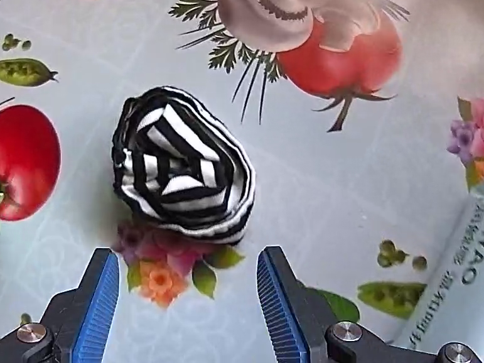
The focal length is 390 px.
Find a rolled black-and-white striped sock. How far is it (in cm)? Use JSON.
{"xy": [182, 171], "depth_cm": 15.9}
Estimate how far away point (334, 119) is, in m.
0.170
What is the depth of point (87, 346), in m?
0.081
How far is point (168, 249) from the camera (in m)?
0.178
